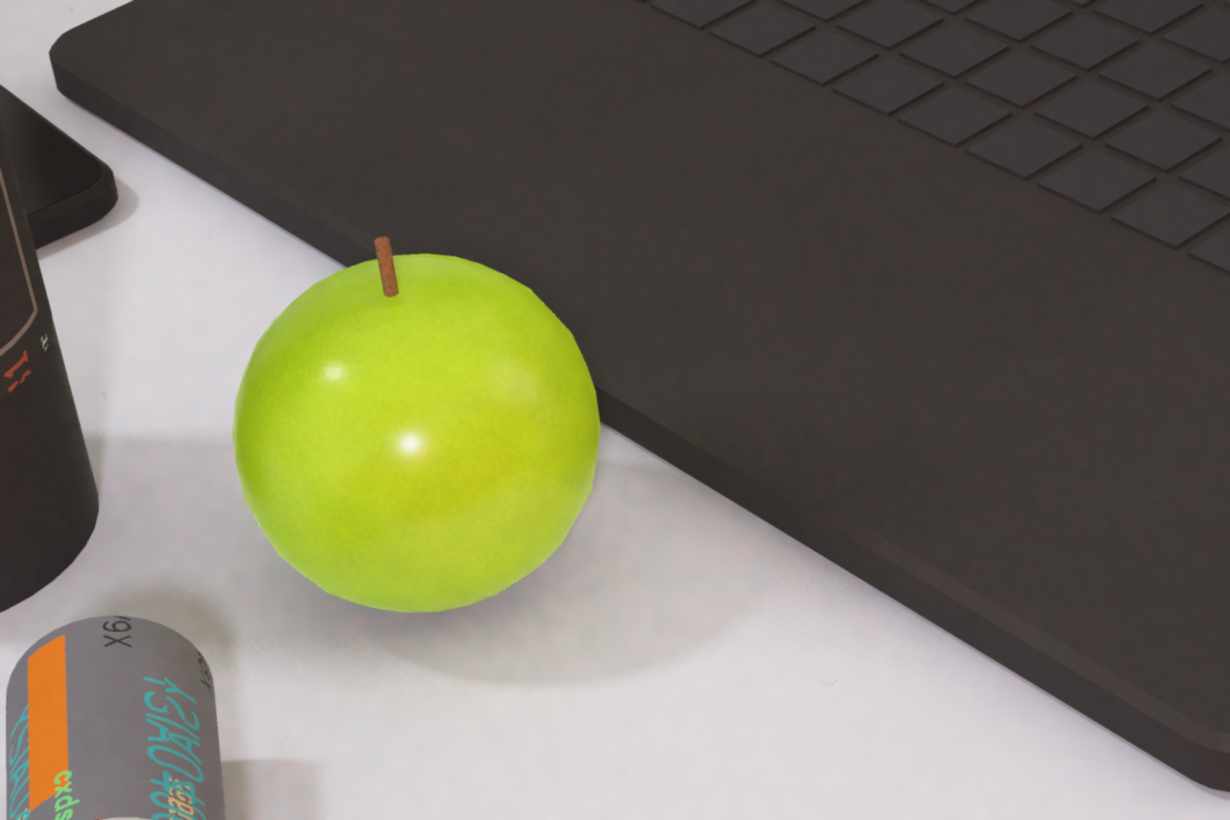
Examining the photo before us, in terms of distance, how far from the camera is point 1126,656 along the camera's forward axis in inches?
19.22

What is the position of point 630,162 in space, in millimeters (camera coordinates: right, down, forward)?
(3, -49, 626)

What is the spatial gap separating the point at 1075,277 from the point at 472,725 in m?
0.147

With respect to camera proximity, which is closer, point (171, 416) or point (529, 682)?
point (529, 682)

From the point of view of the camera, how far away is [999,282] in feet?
1.891

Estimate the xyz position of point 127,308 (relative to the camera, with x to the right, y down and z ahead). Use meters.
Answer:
(-0.097, -0.020, 0.625)

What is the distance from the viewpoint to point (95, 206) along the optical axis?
2.132 ft

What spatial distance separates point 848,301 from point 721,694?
0.098m

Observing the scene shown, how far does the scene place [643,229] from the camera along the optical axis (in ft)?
1.985

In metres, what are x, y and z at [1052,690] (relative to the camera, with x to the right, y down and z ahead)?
(0.069, 0.045, 0.497)

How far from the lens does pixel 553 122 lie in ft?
2.107

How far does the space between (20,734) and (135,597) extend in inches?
2.84

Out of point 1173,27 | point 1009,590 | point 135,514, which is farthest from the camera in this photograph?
point 1173,27

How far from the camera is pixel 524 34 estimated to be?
0.674 meters

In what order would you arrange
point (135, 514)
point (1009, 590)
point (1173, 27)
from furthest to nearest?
1. point (1173, 27)
2. point (135, 514)
3. point (1009, 590)

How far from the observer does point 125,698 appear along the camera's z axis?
47.5cm

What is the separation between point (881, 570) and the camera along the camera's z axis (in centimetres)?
52.0

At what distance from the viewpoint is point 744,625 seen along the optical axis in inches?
20.61

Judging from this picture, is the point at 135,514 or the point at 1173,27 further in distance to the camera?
the point at 1173,27

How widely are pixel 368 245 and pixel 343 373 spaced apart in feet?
0.374

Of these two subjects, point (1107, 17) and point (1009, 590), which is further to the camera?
point (1107, 17)

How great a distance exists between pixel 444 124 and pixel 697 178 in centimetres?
6.0

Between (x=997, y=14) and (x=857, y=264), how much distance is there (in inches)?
3.76
